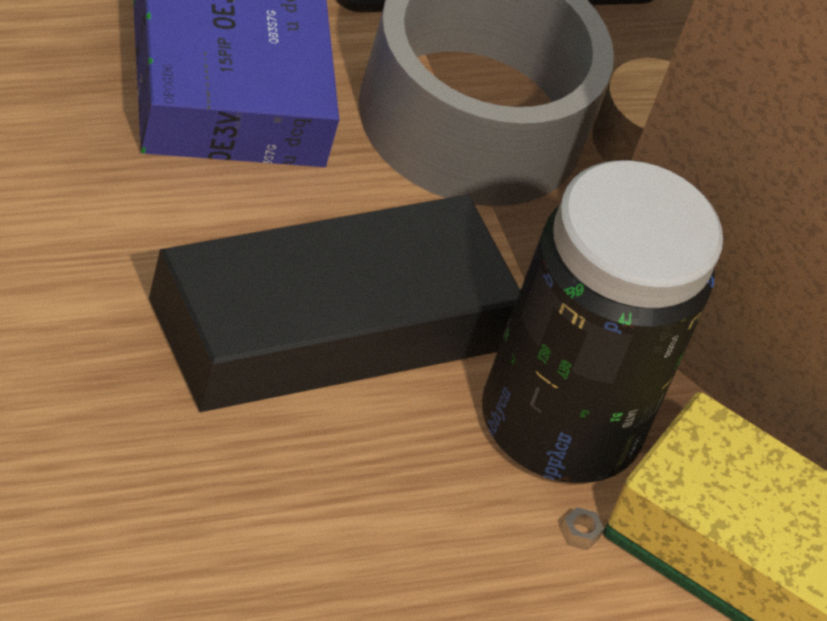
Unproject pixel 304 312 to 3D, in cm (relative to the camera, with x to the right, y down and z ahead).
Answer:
(-4.0, 0.1, 109.3)

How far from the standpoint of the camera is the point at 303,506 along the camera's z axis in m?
1.076

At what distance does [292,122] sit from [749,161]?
18.8 cm

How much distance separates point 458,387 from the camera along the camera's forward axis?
3.697 feet

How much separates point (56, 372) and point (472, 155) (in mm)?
189

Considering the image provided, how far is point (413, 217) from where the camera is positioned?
3.722 ft

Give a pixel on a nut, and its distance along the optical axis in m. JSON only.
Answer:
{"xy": [585, 521], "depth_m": 1.095}

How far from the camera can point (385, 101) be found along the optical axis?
3.865 feet

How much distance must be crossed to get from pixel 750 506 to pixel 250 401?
0.604ft

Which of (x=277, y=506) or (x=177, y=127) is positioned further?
(x=177, y=127)

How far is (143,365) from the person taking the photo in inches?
43.36

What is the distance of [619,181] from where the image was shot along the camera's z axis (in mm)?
1048

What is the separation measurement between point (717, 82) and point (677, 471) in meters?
0.139

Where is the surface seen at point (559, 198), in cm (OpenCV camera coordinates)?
(5.8, -4.4, 120.0)

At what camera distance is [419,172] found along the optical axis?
1.183 metres

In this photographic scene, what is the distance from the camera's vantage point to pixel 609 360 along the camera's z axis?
1048 millimetres

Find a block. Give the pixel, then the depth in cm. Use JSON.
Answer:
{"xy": [333, 301], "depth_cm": 109.9}

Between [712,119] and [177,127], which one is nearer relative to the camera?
[712,119]

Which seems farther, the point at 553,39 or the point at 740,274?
the point at 553,39
